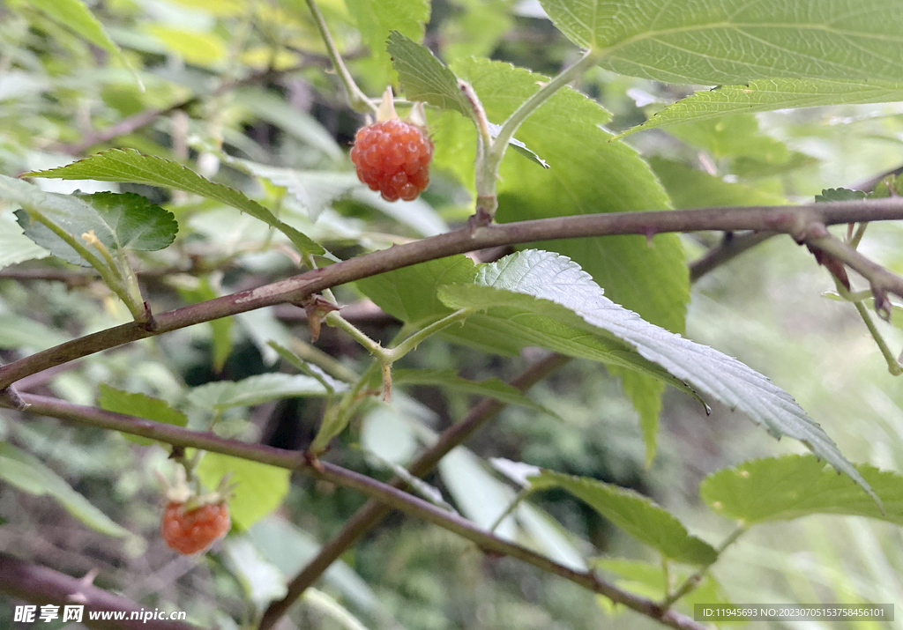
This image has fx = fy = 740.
Exceeds 3.1 cm in width: the unripe raspberry at (392, 154)?
Answer:
no
Could you tell me how long the berry stem at (524, 114) is in the real world in centimeters?
Answer:
about 2.5 cm
Please tell me the depth of the berry stem at (524, 114) as seen from the camera. Use centimeters.
Answer:
about 10.1 cm
camera to the unripe raspberry at (392, 154) distance pls
Use centimeters.
Answer:
about 12.2 cm
